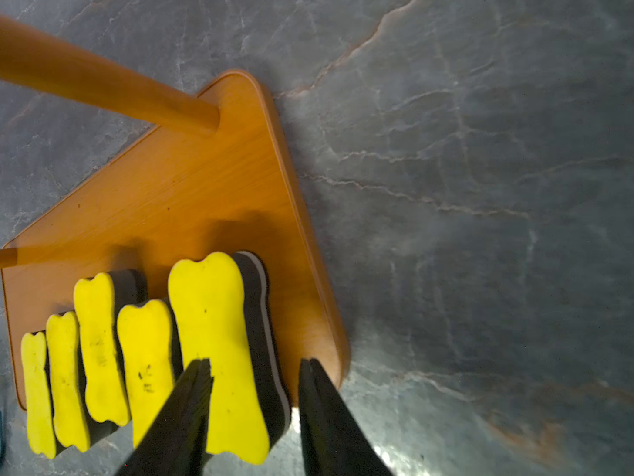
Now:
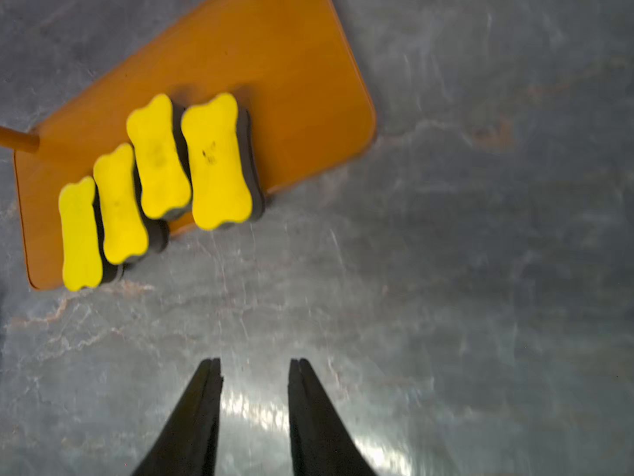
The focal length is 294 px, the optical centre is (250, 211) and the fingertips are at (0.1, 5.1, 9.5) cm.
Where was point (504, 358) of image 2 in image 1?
out of view
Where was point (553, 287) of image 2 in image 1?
out of view
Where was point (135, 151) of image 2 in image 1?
[79, 330]
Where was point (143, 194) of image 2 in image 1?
[88, 388]
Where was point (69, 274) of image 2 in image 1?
[31, 434]
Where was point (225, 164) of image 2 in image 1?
[160, 399]
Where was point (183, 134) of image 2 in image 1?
[119, 341]
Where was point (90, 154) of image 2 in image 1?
[57, 286]
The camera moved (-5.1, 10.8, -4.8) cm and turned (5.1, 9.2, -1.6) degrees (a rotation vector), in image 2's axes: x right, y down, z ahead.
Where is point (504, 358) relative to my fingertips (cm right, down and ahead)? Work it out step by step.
Match in image 1: out of view, so can't triangulate
Estimated depth ≈ 13.5 cm
Right of the camera ≈ 11.7 cm
Down from the camera ≈ 6.3 cm
Offset = (right, down, depth) − fingertips = (11.7, 6.3, 13.5) − (0.1, 5.1, 9.5) = (11.6, 1.2, 4.0) cm
Would closing now pinch that exact spot? no
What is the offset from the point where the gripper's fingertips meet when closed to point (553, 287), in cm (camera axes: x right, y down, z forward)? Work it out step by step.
Match in image 1: out of view, so can't triangulate
Estimated depth ≈ 13.0 cm
Right of the camera ≈ 13.4 cm
Down from the camera ≈ 3.1 cm
Offset = (right, down, depth) − fingertips = (13.4, 3.1, 13.0) − (0.1, 5.1, 9.5) = (13.3, -2.0, 3.5) cm
Would closing now pinch that exact spot? no
